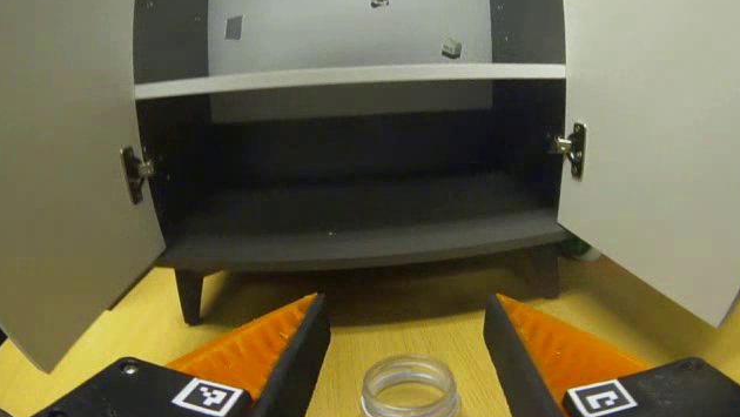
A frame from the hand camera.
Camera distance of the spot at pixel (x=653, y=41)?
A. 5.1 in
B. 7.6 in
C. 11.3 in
B
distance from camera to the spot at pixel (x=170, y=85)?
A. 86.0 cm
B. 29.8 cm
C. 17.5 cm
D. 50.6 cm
B
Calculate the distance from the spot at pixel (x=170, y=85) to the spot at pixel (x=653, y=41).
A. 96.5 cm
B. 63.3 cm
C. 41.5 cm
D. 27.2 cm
C
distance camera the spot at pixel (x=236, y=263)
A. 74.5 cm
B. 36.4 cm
B
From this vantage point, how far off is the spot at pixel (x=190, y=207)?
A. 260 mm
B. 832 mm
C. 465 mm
C
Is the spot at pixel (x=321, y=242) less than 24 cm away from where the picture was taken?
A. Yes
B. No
B
